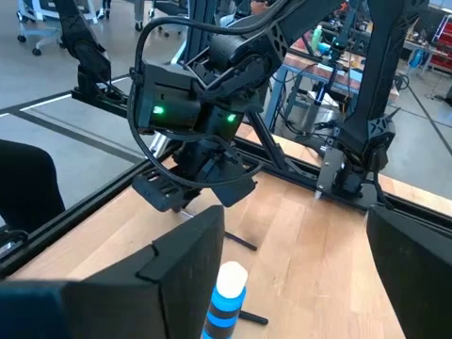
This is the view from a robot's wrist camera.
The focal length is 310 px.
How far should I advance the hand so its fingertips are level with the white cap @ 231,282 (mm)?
~129 millimeters
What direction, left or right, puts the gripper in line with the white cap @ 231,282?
left
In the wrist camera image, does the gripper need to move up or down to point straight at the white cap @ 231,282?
down
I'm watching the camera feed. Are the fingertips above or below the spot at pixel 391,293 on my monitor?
above
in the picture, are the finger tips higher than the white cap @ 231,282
yes
